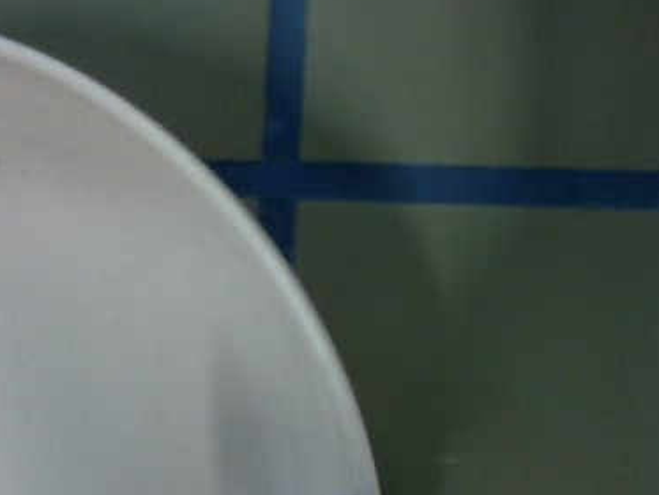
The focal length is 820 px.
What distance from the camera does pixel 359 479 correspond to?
157 millimetres

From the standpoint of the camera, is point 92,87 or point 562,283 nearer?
point 92,87

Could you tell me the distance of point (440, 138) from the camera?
7.91 inches

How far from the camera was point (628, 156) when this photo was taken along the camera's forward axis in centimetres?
19.9

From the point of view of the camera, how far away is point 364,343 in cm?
20.7

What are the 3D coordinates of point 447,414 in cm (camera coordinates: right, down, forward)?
(3.0, 4.2, 20.7)

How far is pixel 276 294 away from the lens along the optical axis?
6.71 inches

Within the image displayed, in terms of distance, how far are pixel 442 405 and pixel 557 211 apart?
0.184ft

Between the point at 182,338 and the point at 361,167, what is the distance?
0.060 meters

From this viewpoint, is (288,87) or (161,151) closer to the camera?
(161,151)

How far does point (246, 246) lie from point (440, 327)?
6.1cm

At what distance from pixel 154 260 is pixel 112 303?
0.017 metres

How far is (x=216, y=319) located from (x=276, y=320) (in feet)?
0.051

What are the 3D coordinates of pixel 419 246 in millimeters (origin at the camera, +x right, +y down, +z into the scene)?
(22, 0, 203)

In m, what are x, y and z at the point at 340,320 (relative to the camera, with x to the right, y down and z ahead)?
(0.003, 0.019, 0.208)

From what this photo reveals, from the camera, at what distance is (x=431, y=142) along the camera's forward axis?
0.660 feet

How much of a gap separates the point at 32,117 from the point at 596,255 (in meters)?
0.135

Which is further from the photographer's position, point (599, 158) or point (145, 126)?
point (599, 158)

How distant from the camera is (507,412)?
206 millimetres

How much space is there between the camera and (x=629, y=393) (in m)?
0.204

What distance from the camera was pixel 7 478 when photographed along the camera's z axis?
202mm
